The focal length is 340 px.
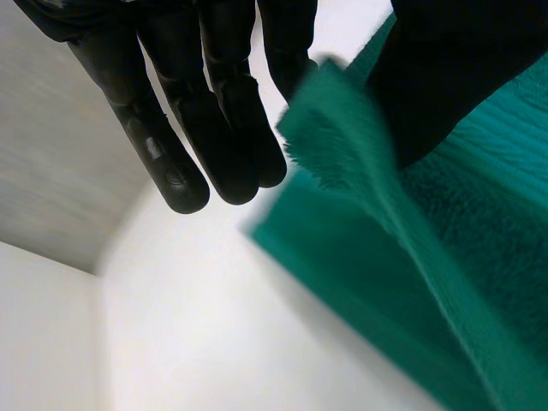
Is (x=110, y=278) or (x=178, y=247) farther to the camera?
(x=110, y=278)

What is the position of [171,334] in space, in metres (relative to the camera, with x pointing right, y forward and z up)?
(-0.112, 0.362, -0.136)

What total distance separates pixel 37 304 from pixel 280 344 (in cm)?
39.5

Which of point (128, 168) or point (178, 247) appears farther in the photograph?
point (128, 168)

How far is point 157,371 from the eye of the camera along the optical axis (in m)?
0.36

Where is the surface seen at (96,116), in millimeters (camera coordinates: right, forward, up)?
(-298, 557, 153)

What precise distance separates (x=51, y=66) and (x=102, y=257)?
32.1 centimetres

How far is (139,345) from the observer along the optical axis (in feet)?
1.31

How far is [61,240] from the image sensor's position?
1.949 ft

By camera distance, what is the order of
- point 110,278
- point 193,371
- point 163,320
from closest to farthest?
point 193,371 → point 163,320 → point 110,278

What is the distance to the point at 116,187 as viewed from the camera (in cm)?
60.9

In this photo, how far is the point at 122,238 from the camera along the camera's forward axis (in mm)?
564

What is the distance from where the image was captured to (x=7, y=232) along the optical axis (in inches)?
21.65

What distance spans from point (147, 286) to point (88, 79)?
35.1 cm

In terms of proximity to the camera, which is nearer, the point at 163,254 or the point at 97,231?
the point at 163,254

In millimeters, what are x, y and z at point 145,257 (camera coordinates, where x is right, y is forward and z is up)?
(-181, 471, -69)

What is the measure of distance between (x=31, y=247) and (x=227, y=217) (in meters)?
0.42

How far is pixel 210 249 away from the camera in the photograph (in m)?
0.37

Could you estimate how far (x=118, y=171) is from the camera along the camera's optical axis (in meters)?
0.60

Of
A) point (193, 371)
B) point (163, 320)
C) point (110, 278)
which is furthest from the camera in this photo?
point (110, 278)

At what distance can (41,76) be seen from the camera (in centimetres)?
50.4

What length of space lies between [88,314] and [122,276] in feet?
0.27

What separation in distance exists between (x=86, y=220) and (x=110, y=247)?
0.07 meters
